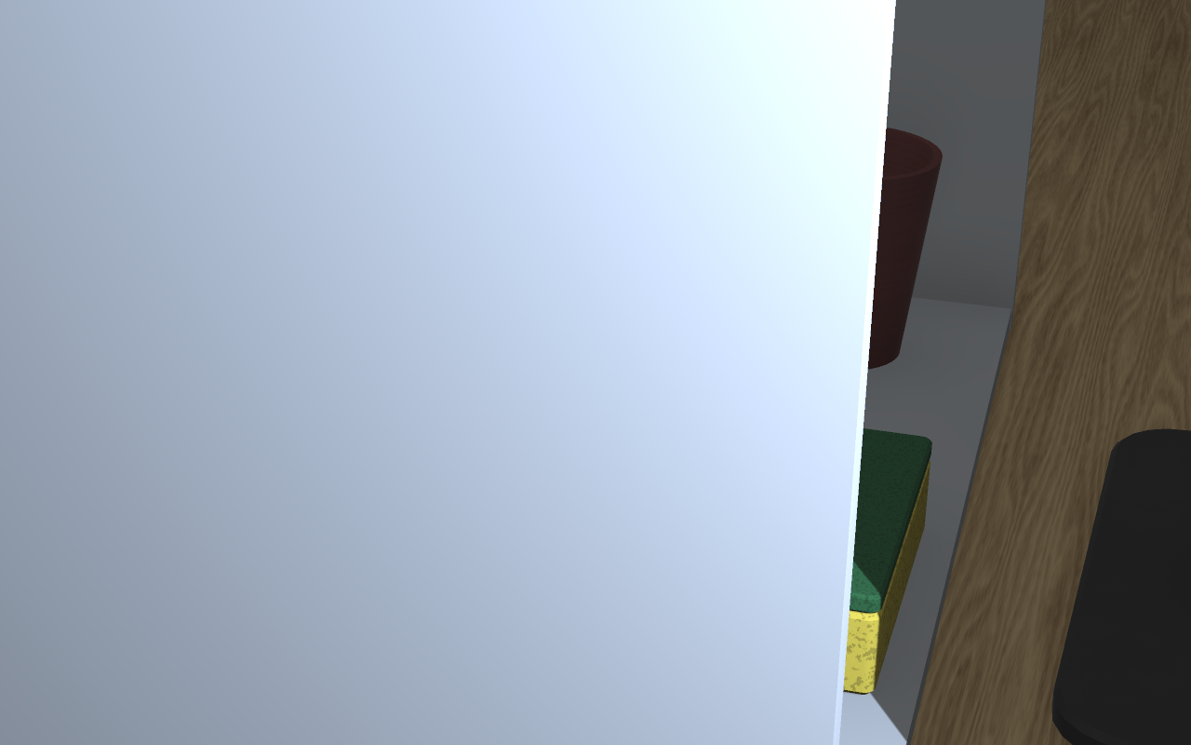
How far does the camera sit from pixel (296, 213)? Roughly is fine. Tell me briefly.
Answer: The distance from the camera to pixel (296, 213) is 41 cm.
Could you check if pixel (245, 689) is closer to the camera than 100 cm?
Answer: Yes
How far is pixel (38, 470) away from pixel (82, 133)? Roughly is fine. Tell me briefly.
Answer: Measured point to point, pixel (38, 470) and pixel (82, 133) are 8 cm apart.
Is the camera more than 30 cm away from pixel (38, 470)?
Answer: Yes
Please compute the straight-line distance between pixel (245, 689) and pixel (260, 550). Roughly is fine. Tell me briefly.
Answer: The direct distance between pixel (245, 689) and pixel (260, 550) works out to 3 cm.
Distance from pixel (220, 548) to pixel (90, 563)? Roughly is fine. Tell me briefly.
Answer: The segment joining pixel (90, 563) and pixel (220, 548) has a length of 3 cm.
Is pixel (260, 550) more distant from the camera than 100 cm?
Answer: No
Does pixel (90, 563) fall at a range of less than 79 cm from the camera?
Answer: Yes
